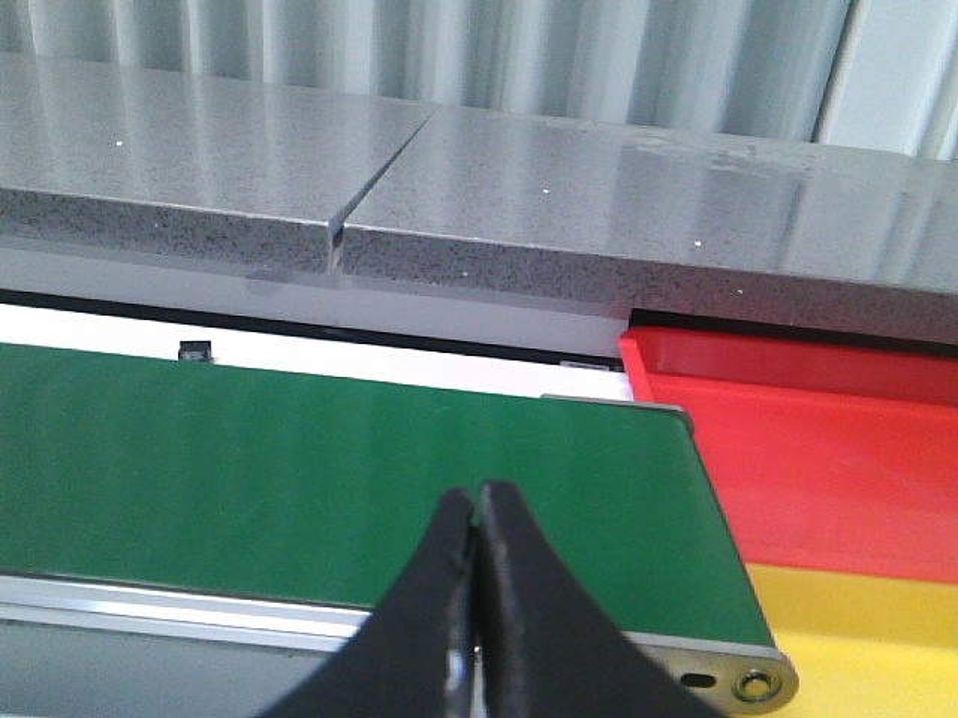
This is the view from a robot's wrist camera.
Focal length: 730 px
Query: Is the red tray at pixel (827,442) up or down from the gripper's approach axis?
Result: down
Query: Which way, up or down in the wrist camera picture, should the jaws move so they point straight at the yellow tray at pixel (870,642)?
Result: down
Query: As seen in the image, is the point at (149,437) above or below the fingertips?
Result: above
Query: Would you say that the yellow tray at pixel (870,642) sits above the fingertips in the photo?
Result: no
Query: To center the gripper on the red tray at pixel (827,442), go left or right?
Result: right
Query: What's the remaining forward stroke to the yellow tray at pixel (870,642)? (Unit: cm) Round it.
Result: 17 centimeters
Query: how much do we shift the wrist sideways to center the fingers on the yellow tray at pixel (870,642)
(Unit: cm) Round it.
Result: 18 centimeters to the right
